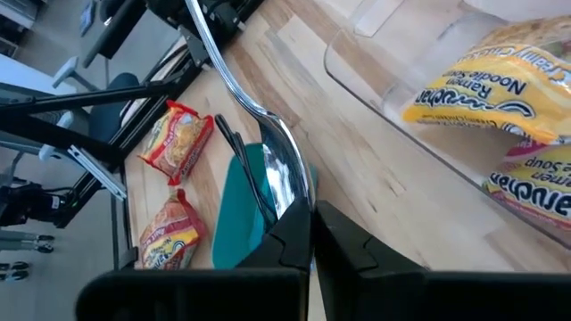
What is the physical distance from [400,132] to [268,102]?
0.213 meters

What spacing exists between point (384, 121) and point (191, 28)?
428 mm

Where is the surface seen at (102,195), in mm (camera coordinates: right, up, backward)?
(-1670, -313, -2616)

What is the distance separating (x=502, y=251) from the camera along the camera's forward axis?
0.747ft

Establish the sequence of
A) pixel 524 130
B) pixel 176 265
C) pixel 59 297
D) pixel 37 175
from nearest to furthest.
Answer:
pixel 524 130
pixel 176 265
pixel 59 297
pixel 37 175

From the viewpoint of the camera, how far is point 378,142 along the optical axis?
1.052ft

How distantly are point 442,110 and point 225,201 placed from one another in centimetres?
24.7

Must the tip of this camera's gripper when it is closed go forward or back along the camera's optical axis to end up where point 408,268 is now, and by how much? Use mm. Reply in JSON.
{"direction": "back", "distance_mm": 51}

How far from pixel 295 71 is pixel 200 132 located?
0.628ft

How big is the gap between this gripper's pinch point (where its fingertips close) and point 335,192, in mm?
229

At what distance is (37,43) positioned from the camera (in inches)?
151.59

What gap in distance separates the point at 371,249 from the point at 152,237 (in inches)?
17.00

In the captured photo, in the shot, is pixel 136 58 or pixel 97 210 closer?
pixel 97 210

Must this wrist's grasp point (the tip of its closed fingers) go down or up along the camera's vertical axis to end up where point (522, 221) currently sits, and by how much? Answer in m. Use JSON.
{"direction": "down", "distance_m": 0.029}

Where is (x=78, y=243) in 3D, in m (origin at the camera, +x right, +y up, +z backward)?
(-1.849, -0.739, -2.566)

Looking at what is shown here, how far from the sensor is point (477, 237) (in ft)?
0.789

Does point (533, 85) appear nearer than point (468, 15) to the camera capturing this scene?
Yes

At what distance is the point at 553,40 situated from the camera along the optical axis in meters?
0.189

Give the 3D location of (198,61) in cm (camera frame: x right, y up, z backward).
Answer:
(-17.2, 19.6, -56.9)

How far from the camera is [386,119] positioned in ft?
1.064

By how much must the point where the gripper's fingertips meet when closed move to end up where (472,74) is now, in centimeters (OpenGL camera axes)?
(13.0, 8.4, -10.6)

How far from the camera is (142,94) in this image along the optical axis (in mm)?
590

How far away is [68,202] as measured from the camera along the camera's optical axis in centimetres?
73.4

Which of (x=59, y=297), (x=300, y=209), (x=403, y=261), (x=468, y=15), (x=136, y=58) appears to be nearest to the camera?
(x=403, y=261)

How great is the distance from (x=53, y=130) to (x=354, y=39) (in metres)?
0.589

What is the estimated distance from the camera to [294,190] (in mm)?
117

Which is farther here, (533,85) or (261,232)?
(261,232)
